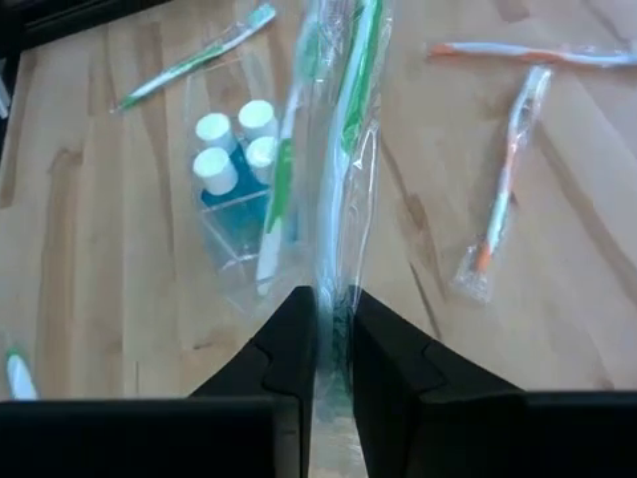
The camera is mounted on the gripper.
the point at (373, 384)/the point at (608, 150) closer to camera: The point at (373, 384)
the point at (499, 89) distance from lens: 364mm
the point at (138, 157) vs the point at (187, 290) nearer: The point at (187, 290)
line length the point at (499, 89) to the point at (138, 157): 324mm
